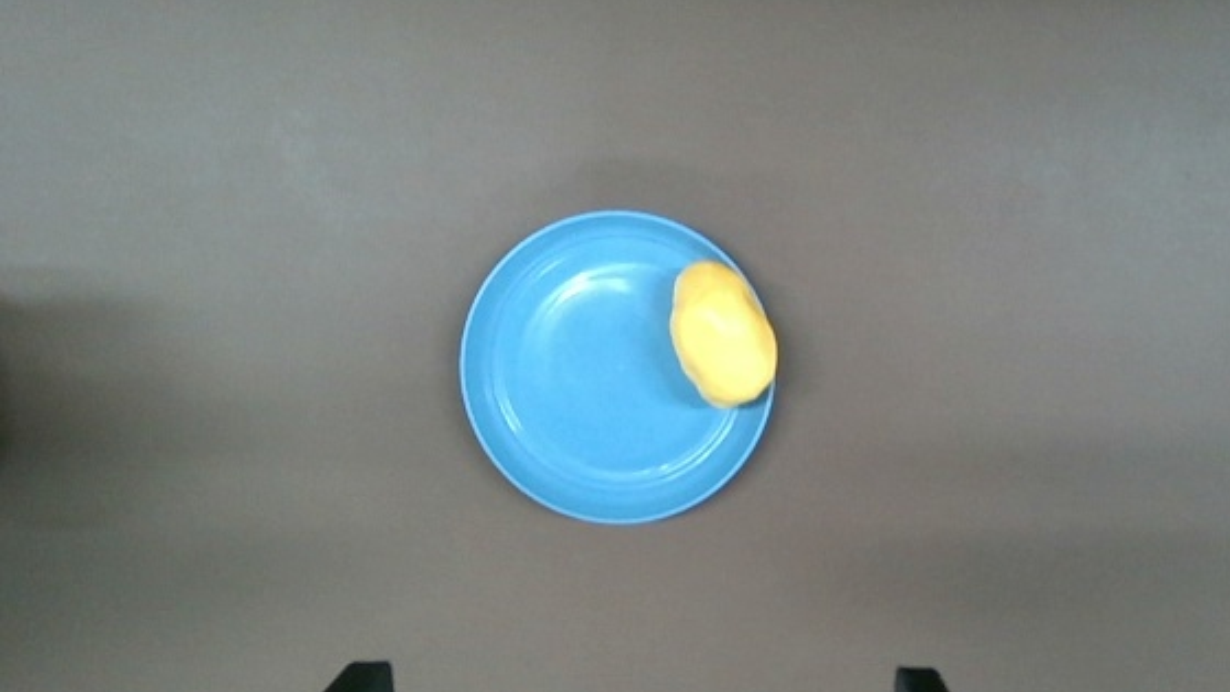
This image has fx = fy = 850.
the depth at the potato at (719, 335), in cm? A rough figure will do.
50 centimetres.
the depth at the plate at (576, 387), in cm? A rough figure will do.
56 centimetres.
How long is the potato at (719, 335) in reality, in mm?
89 millimetres.
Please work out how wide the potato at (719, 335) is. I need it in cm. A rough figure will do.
6 centimetres.
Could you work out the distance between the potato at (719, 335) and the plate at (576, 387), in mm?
113 millimetres.
